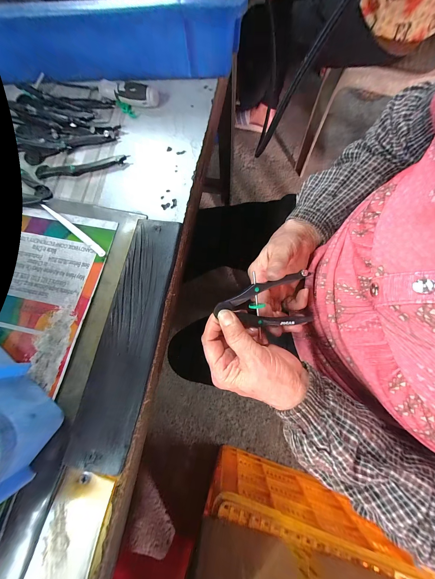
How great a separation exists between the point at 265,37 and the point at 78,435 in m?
1.236

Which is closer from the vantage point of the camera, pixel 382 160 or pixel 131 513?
pixel 382 160

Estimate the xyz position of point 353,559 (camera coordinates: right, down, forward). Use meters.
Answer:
(0.279, 0.556, 0.445)

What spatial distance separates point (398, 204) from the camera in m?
0.186

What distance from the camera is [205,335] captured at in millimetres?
224

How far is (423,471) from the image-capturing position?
196mm

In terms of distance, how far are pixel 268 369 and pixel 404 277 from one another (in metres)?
0.136

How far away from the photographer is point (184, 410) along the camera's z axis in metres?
0.786

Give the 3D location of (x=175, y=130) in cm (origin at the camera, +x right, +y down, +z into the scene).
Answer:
(-5.4, -20.6, 28.1)

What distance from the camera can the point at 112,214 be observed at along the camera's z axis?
0.247 meters

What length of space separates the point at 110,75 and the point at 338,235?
388 mm

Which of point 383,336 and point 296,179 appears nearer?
point 383,336

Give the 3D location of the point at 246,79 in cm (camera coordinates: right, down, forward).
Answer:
(13.3, -97.7, 100.6)

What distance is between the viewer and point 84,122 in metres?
0.283

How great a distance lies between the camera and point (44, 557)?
0.521 feet

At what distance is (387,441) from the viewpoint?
0.208 metres

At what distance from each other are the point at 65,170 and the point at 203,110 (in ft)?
0.639

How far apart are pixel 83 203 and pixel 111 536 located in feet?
1.050

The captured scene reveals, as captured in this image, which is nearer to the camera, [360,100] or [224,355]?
[224,355]

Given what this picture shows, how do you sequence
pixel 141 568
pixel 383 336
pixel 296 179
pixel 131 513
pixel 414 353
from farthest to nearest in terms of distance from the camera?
pixel 296 179
pixel 131 513
pixel 141 568
pixel 383 336
pixel 414 353

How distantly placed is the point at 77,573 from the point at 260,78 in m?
1.484

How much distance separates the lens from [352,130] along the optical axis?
1040 millimetres

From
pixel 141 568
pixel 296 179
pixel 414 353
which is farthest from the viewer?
pixel 296 179
